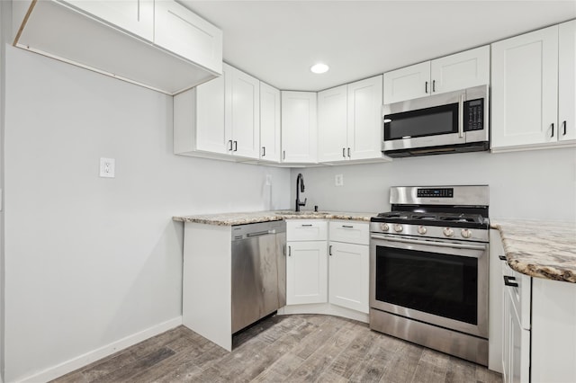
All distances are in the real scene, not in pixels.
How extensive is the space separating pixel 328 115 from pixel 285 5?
1.37 meters

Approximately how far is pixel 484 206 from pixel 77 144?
3.07 meters

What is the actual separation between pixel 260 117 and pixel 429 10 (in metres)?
1.58

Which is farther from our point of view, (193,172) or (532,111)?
(193,172)

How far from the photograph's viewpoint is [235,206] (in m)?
2.86

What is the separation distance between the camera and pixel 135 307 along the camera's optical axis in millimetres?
2057

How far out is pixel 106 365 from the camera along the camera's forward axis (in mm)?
1791

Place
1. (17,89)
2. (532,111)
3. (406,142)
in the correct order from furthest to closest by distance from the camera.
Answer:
(406,142) > (532,111) > (17,89)

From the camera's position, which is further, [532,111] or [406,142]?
[406,142]

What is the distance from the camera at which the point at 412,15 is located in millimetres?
1759

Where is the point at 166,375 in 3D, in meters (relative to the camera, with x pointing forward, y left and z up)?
(1.69, 0.75, -1.14)

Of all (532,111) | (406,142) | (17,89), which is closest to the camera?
(17,89)

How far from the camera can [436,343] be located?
6.42ft

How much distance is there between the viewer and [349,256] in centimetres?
243

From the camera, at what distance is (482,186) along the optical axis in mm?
2283

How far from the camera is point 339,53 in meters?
2.22

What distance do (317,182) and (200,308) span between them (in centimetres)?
190

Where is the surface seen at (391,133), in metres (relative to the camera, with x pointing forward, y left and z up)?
(2.47, -0.94, 0.52)

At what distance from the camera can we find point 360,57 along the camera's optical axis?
2271mm

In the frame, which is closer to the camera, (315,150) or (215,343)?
(215,343)

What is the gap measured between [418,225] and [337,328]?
3.60 ft

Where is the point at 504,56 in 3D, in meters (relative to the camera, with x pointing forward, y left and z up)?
(1.99, -1.58, 0.99)

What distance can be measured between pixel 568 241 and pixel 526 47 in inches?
61.3
